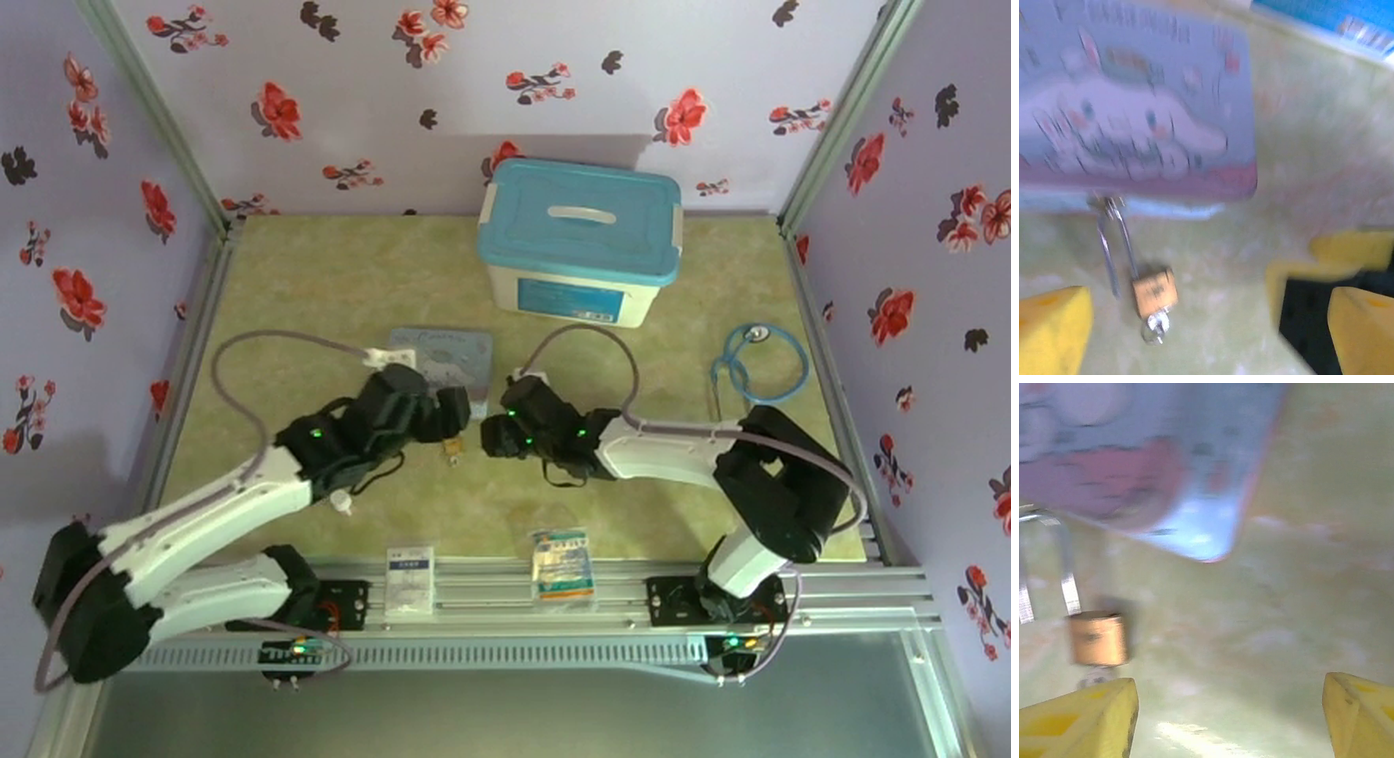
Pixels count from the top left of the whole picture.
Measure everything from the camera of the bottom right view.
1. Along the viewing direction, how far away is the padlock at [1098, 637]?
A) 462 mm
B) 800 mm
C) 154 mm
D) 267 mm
C)
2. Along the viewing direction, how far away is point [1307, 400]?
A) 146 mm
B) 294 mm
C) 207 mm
A)
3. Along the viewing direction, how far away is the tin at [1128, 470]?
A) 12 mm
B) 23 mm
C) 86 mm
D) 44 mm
C)
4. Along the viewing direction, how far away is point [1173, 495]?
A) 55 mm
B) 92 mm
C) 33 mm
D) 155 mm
B)
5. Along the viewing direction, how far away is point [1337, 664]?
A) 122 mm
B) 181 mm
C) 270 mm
A)
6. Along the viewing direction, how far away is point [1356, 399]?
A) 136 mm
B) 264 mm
A)
